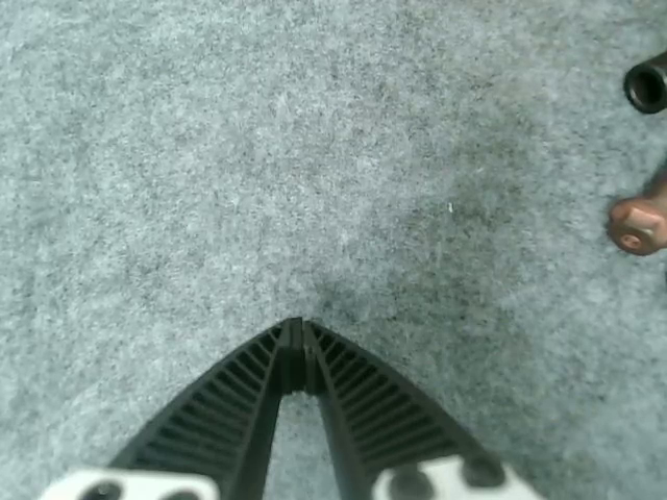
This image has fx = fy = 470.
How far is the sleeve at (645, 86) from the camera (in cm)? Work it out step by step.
Real size ≈ 1.7 cm
Endpoints: (645, 61), (645, 113)
Size in the image = 113 − 61 = 52 px
Distance from the camera = focal length × real size ÷ size in the image = 470 × 1.7 ÷ 52 = 15.4 cm
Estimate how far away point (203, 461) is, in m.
0.079
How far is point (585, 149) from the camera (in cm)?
16.7
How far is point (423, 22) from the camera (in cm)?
18.4
